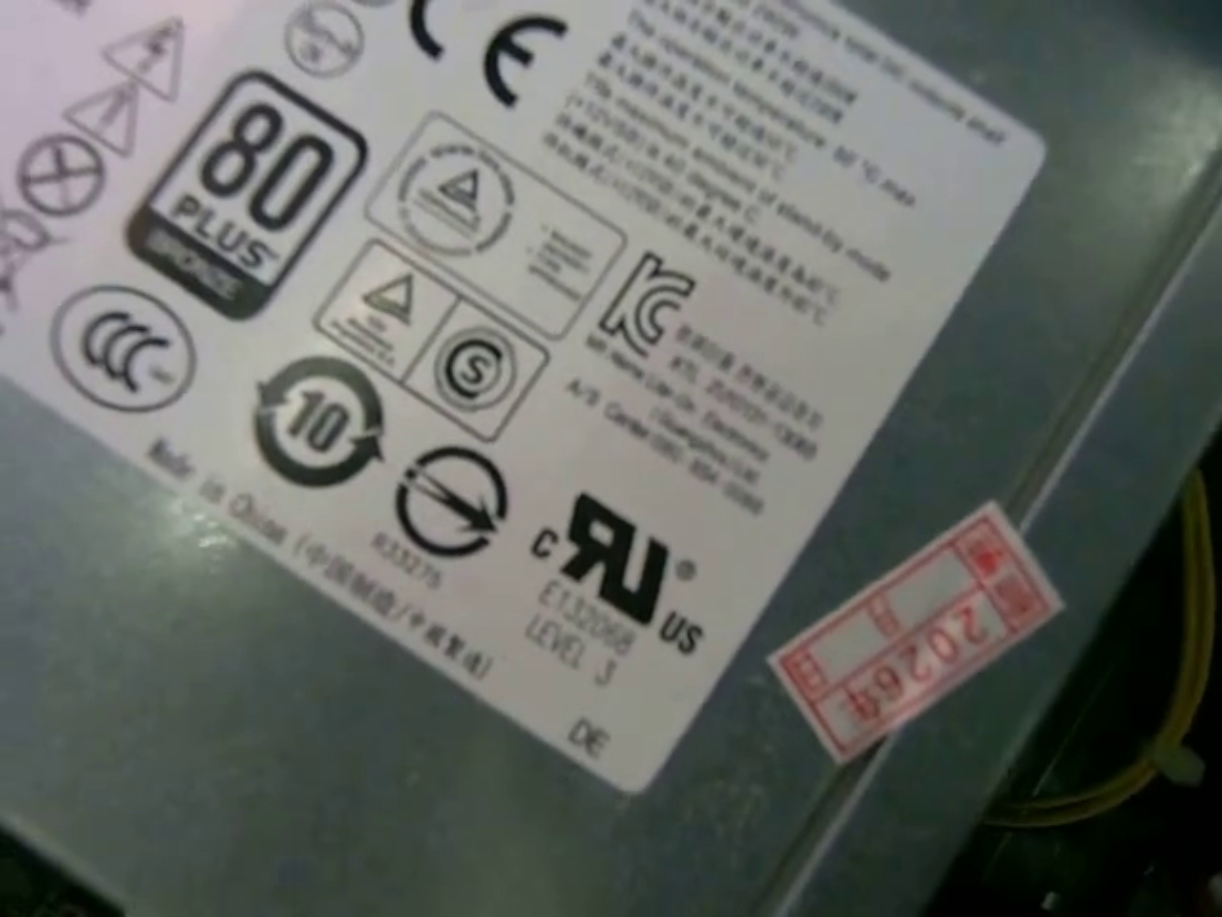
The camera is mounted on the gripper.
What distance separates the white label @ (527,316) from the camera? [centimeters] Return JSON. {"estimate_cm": 4.1}
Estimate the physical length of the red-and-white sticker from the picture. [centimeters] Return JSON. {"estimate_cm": 1.5}
